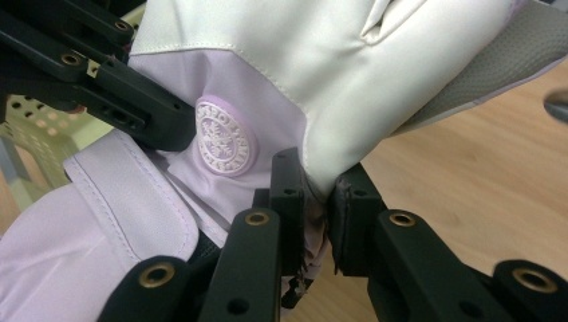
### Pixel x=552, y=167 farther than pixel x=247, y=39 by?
approx. 16.2 cm

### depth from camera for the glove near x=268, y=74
approx. 8.4 cm

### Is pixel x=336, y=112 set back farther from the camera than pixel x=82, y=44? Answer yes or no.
no

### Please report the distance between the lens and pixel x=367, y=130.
approx. 8.1 cm

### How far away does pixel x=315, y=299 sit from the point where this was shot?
approx. 22.3 cm

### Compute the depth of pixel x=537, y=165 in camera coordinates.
approx. 24.6 cm

